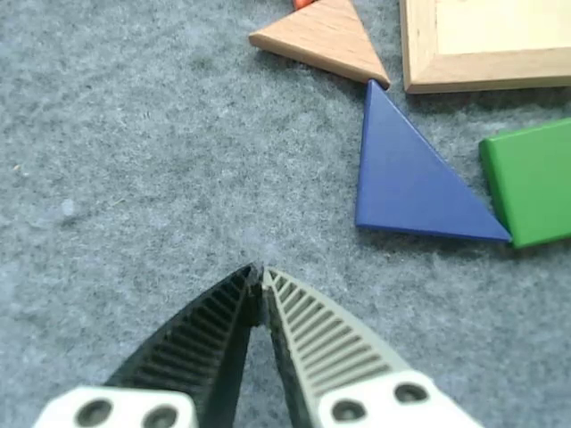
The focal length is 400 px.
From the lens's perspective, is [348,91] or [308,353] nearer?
[308,353]

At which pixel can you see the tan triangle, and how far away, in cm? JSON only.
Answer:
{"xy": [326, 37], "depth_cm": 12.7}

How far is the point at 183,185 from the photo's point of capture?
0.137m

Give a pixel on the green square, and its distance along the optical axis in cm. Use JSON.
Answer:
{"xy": [535, 178], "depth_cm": 12.0}

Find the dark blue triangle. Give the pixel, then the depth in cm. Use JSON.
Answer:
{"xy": [401, 178], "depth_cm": 12.2}

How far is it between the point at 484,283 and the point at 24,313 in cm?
15.2

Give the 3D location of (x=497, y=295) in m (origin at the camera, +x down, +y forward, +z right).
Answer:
(0.026, 0.128, 0.067)

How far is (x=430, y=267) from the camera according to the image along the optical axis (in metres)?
0.130

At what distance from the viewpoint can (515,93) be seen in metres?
0.132

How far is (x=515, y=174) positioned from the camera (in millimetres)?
121

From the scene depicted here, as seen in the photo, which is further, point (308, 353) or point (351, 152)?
point (351, 152)

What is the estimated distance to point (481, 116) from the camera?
0.433ft

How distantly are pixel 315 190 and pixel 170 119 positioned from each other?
0.181ft

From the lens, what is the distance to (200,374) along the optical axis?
3.32 inches

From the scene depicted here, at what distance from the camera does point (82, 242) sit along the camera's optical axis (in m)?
0.137

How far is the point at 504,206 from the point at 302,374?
0.082 meters

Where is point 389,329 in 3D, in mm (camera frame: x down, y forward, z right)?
(37, 129, 34)

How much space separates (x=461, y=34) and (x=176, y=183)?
4.05 inches

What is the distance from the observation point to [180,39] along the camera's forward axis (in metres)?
0.140
